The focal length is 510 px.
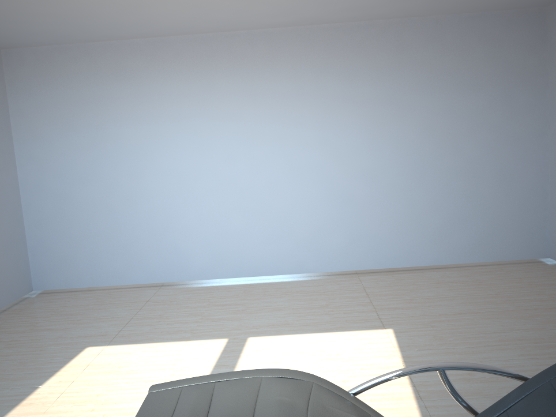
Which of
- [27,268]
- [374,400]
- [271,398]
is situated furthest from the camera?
[27,268]

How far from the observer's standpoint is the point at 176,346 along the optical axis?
14.0ft

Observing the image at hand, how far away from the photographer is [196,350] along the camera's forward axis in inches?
163

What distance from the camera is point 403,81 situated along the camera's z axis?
19.4ft

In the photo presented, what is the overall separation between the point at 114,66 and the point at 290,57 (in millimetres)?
2056

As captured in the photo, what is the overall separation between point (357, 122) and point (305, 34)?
117 cm

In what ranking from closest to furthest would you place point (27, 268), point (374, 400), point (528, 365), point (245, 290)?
point (374, 400)
point (528, 365)
point (245, 290)
point (27, 268)

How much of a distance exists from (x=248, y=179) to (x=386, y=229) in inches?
68.9

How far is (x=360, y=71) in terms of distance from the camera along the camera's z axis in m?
5.91

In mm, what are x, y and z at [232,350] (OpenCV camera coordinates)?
(-367, 1135, 4087)

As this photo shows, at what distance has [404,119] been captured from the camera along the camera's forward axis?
596 cm

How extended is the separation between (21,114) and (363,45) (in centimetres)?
408

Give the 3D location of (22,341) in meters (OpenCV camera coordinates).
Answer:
(-2.31, 1.21, 4.64)

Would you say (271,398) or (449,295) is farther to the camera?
(449,295)

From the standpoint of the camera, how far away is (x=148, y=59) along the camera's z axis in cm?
595

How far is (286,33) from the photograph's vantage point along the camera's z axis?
5.88 meters

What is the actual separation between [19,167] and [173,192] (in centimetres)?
188

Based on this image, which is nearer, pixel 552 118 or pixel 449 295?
pixel 449 295

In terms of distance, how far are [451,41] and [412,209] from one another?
1968 millimetres

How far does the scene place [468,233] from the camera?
610 centimetres

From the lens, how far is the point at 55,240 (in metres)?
6.24

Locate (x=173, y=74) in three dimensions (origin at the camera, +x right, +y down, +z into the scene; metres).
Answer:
(-1.22, -1.56, 5.97)

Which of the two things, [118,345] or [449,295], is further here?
[449,295]
